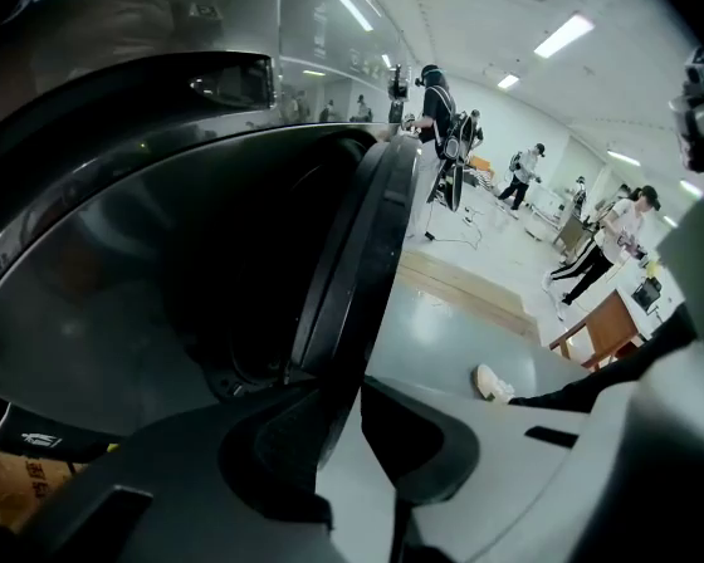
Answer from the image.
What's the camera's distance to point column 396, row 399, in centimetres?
7.3
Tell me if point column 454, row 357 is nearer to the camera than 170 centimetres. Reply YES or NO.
YES.
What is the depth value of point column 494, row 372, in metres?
0.688
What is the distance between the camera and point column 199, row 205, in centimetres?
7.1
